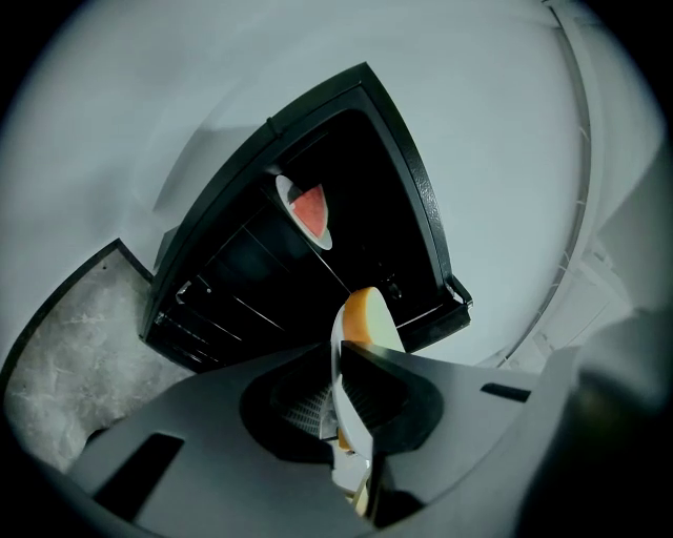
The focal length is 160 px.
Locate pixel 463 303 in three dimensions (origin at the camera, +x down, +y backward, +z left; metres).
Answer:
(0.065, -0.230, -0.225)

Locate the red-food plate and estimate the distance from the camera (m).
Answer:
[305,210], 0.244 m

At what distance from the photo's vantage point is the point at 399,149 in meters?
0.14

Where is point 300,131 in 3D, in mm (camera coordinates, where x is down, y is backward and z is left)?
(-127, -122, 33)

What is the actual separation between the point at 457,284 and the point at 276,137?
1.126 feet

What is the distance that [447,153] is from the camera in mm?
394

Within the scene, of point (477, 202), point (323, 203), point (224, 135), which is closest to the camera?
point (323, 203)

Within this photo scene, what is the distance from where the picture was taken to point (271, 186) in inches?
7.78

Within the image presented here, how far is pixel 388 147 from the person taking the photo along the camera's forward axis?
0.14m

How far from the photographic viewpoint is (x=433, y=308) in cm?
25.8

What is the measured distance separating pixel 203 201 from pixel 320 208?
171 millimetres

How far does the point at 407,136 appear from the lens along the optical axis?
12.8 centimetres

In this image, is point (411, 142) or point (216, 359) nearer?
point (411, 142)

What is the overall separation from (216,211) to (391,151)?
20.8cm

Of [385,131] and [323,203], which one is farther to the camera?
[323,203]

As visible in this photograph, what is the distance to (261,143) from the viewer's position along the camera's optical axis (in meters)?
0.12

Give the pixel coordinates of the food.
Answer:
(363, 314)

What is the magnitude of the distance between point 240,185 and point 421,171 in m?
0.20

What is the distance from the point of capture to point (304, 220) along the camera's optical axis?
24.6 centimetres
